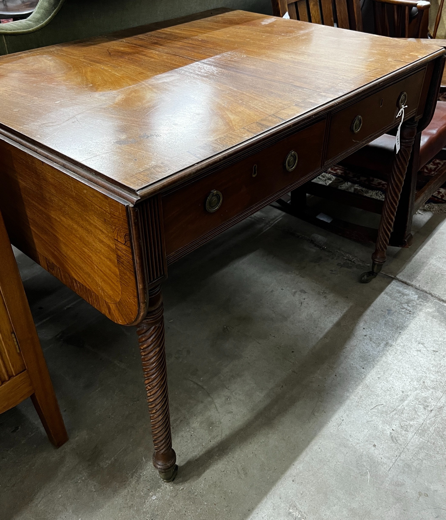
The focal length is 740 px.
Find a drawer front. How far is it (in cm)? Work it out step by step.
Position in the image: (239, 187)
Edge pixels: (165, 231), (323, 137)
Apparent size = √((323 − 165)² + (231 − 137)²) = 184 px
Real size ≈ 40.2 cm
Depth = focal length × real size / apparent size = 740 × 40.2 / 184 = 161.7 cm
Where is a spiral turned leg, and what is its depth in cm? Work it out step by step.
Position in the image: (157, 385)
Edge pixels: (150, 291), (165, 480)
Apparent size = √((165 − 150)² + (480 − 291)²) = 190 px
Real size ≈ 43.6 cm
Depth = focal length × real size / apparent size = 740 × 43.6 / 190 = 169.8 cm
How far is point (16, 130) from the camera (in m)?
1.576
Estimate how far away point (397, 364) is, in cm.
222.0
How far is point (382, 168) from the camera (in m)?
2.524
